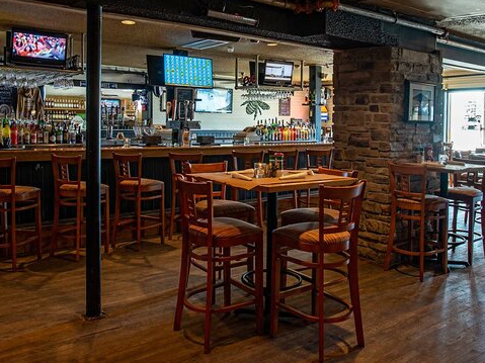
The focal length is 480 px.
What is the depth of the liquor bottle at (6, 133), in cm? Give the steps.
Opposite edges: (6, 119), (6, 146)
True size ≈ 37.2 cm
Apparent size = 146 - 119 = 27 px
Depth = focal length · true size / apparent size = 480 · 37.2 / 27 = 661.3 cm
